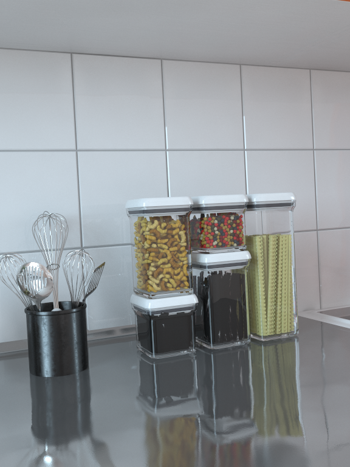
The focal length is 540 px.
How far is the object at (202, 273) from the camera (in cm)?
95.5
